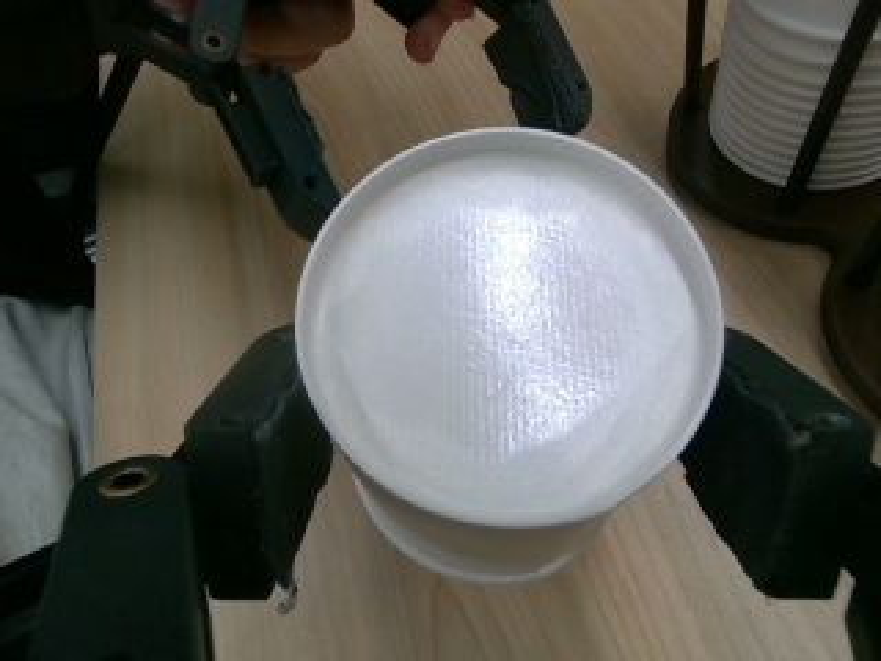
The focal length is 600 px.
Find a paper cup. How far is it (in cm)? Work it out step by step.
Position in the image: (510, 320)
Endpoints: (359, 477), (653, 183)
Apparent size = sqrt((653 - 359)^2 + (477 - 183)^2) = 416 px
Real size: about 5.6 cm
Distance = focal length * real size / apparent size = 600 * 5.6 / 416 = 8.1 cm
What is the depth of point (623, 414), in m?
0.076
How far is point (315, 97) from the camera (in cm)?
33.9
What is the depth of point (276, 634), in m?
0.198
